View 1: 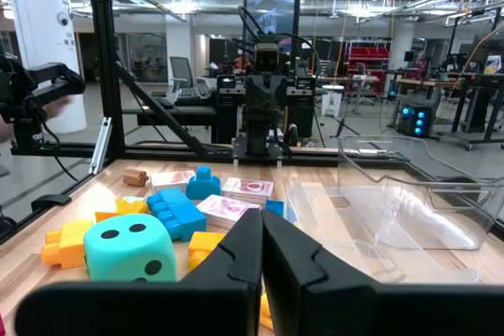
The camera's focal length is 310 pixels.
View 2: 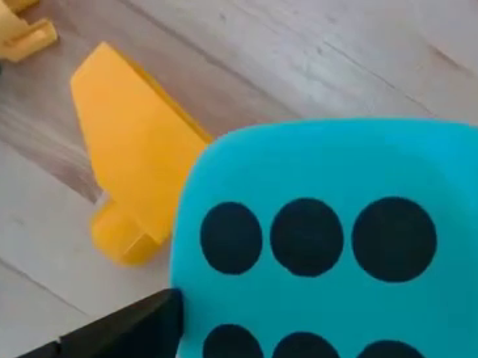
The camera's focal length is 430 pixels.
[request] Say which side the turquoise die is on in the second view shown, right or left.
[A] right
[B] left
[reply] A
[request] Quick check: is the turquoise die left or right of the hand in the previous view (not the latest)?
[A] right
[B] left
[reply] B
